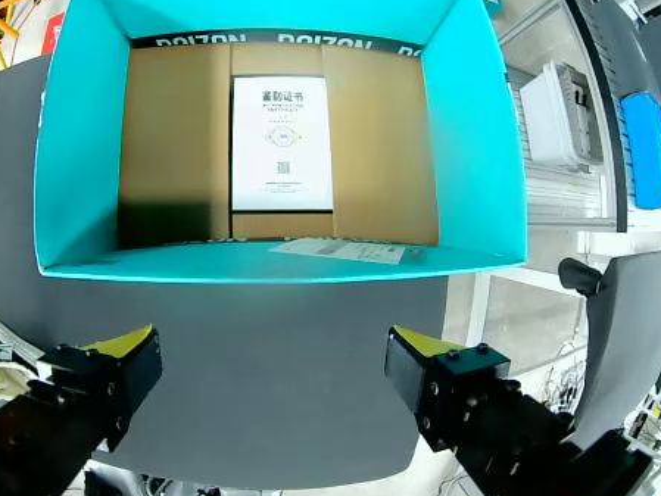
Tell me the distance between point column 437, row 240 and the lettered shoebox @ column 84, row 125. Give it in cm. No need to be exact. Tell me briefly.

Looks like 42 centimeters.

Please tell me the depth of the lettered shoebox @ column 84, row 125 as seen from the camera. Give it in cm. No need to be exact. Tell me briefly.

Around 21 centimeters.

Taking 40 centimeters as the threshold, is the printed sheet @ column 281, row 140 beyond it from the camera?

nope

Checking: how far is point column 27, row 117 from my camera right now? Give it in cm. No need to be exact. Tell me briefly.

26 centimeters or so.

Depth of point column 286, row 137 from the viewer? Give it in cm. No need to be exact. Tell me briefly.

34 centimeters, roughly.

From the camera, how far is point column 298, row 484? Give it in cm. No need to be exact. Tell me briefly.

About 39 centimeters.

